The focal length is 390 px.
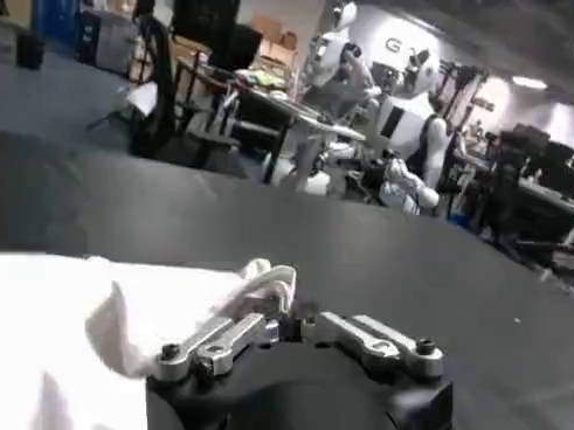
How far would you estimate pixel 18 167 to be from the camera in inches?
16.34

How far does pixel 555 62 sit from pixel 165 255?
23.773ft

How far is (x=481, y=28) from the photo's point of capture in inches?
235.41

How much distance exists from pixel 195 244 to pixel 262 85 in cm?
208.7

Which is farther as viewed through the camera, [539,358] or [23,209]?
[539,358]

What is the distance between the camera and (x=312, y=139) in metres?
1.868

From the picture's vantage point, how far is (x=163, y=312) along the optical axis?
0.279 m

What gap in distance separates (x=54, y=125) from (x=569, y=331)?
338.7cm

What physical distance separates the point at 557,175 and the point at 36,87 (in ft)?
16.520

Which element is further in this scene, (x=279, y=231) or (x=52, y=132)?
(x=52, y=132)

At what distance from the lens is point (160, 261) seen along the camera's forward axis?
13.82 inches

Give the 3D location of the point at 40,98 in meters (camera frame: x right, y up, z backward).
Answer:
(-2.265, 1.067, -3.403)

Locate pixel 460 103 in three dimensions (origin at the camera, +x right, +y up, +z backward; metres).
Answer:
(1.150, 0.745, -2.624)

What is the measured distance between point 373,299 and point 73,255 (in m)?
0.303

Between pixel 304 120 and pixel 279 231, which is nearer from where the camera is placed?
pixel 279 231

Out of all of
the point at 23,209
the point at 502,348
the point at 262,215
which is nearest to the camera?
the point at 23,209

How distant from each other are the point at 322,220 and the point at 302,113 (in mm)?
1344

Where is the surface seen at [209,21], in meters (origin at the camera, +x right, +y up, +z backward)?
(-0.452, 1.127, -2.219)

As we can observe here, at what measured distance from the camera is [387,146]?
6.958 feet

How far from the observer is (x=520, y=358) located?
1.403 ft

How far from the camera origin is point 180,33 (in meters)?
2.256

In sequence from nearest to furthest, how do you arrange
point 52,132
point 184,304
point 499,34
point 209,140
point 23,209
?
1. point 184,304
2. point 23,209
3. point 209,140
4. point 52,132
5. point 499,34

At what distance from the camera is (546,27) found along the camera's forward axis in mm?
5792
